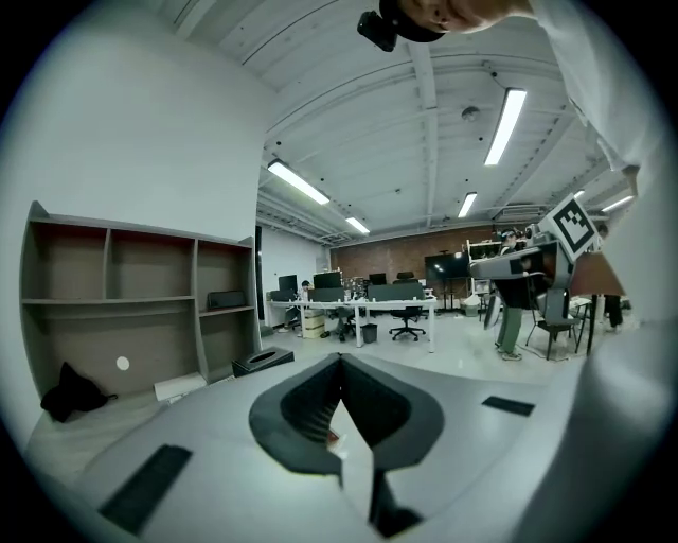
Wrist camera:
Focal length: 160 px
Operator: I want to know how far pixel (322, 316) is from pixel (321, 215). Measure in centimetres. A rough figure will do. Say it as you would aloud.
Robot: two hundred fifty-five centimetres
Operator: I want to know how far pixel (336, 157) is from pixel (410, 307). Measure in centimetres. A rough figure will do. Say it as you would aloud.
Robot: two hundred seventy-six centimetres
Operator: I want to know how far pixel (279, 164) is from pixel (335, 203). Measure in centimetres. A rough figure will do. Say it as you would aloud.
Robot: two hundred three centimetres
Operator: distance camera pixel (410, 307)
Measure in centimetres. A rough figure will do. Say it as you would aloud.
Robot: two hundred seventy centimetres
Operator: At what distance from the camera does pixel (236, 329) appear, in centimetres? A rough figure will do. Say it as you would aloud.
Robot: sixty-eight centimetres
